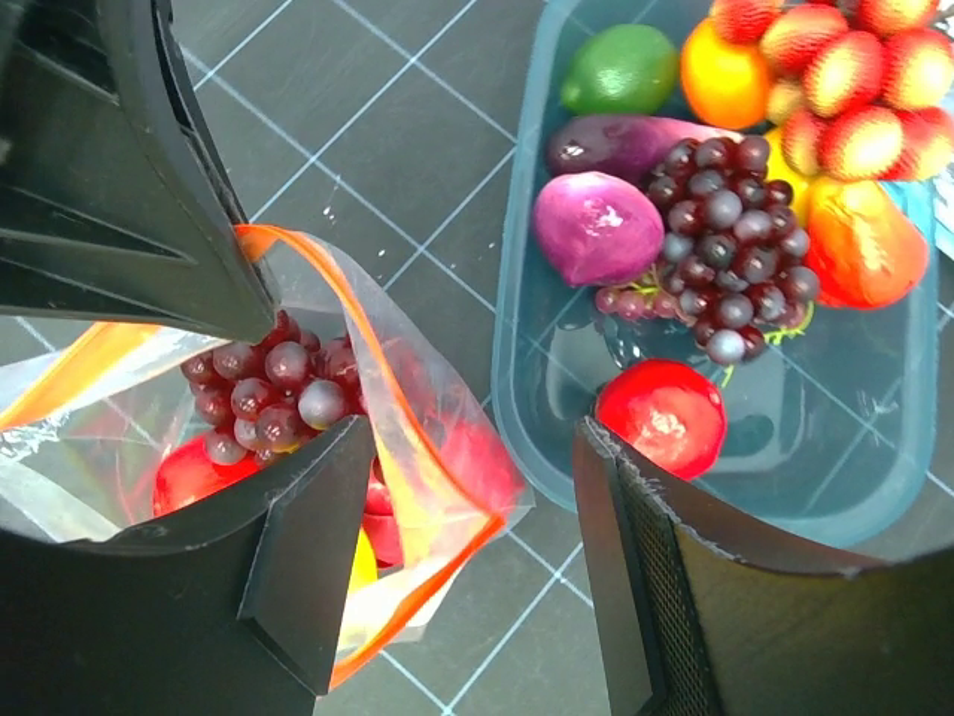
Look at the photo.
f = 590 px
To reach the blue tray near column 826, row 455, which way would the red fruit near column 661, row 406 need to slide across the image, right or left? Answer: Right.
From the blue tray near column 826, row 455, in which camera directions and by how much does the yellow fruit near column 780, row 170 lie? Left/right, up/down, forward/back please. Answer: Left 59mm / up 180mm / back 52mm.
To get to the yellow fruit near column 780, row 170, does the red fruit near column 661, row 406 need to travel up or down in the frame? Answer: Up.
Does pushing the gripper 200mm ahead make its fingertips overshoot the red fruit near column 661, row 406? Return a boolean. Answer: True
